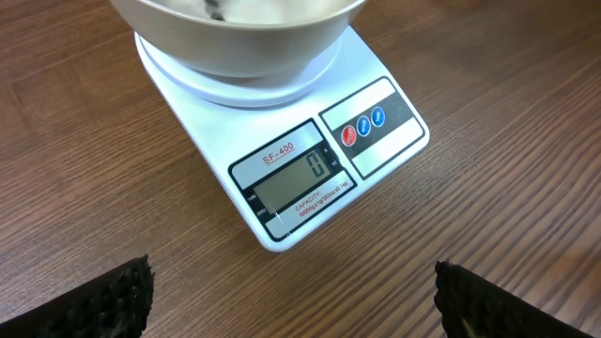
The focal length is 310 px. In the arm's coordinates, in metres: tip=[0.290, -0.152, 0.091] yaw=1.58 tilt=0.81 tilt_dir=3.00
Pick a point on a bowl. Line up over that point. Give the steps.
Bowl: pixel (232, 50)
Going straight down, the gripper lands at: (272, 278)
Error right in the picture ≈ -0.028 m
Error up in the picture ≈ 0.097 m
Picture right, in the arm's axes = (cos(yaw), sin(yaw)) = (cos(1.58), sin(1.58)) = (-0.009, 1.000)
Picture up, in the arm's axes = (-sin(yaw), cos(yaw)) = (-1.000, -0.009)
Move = error right × picture right + error up × picture up = -0.028 × (-0.009, 1.000) + 0.097 × (-1.000, -0.009) = (-0.097, -0.029) m
Goal = tip + move = (0.290, -0.152) + (-0.097, -0.029) = (0.193, -0.181) m
Distance to move = √((-0.097)² + (-0.029)²) = 0.101 m
Lined up before the move (within 0.02 m)? 0.101 ≥ 0.02, so no
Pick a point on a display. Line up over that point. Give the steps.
Display: pixel (305, 173)
Going straight down, the gripper lands at: (272, 278)
Error right in the picture ≈ 0.018 m
Error up in the picture ≈ 0.065 m
Picture right, in the arm's axes = (cos(yaw), sin(yaw)) = (cos(1.58), sin(1.58)) = (-0.009, 1.000)
Picture up, in the arm's axes = (-sin(yaw), cos(yaw)) = (-1.000, -0.009)
Move = error right × picture right + error up × picture up = 0.018 × (-0.009, 1.000) + 0.065 × (-1.000, -0.009) = (-0.065, 0.017) m
Goal = tip + move = (0.290, -0.152) + (-0.065, 0.017) = (0.225, -0.135) m
Distance to move = √((-0.065)² + 0.017²) = 0.067 m
Lined up before the move (within 0.02 m)? 0.067 ≥ 0.02, so no
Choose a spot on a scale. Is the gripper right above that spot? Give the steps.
Scale: pixel (303, 134)
Going straight down, the gripper lands at: (272, 278)
Error right in the picture ≈ 0.016 m
Error up in the picture ≈ 0.091 m
Picture right, in the arm's axes = (cos(yaw), sin(yaw)) = (cos(1.58), sin(1.58)) = (-0.009, 1.000)
Picture up, in the arm's axes = (-sin(yaw), cos(yaw)) = (-1.000, -0.009)
Move = error right × picture right + error up × picture up = 0.016 × (-0.009, 1.000) + 0.091 × (-1.000, -0.009) = (-0.091, 0.015) m
Goal = tip + move = (0.290, -0.152) + (-0.091, 0.015) = (0.199, -0.137) m
Distance to move = √((-0.091)² + 0.015²) = 0.092 m
Lined up (within 0.02 m)? 0.092 ≥ 0.02, so no
